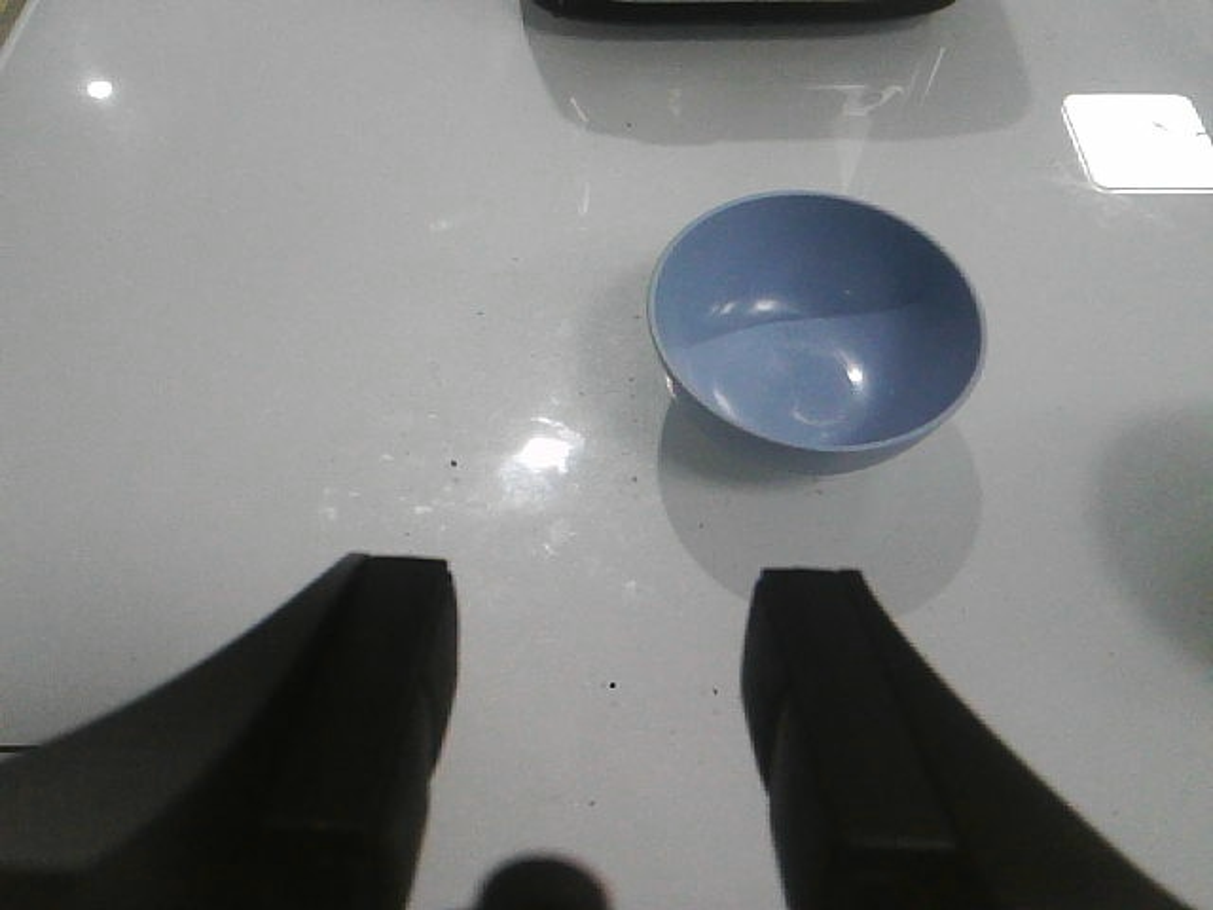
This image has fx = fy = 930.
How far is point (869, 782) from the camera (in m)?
0.079
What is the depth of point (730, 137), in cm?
51.2
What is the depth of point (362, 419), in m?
0.407
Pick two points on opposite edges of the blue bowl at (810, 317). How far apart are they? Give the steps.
Physical size ≈ 13.3 cm
Edges: (668, 246), (963, 399)
Size in pixels = sqrt((963 - 668)^2 + (399 - 246)^2) = 332 px
